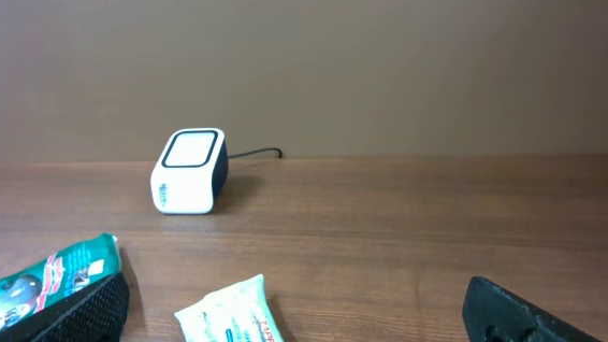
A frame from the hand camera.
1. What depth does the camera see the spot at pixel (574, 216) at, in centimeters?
43.4 cm
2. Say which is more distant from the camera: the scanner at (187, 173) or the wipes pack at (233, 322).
the scanner
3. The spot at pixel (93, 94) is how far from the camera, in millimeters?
627 mm
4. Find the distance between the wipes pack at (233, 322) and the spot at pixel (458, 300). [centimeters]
20.6 cm
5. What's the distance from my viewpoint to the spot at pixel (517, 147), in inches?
23.5 in
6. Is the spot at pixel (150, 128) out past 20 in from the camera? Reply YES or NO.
YES
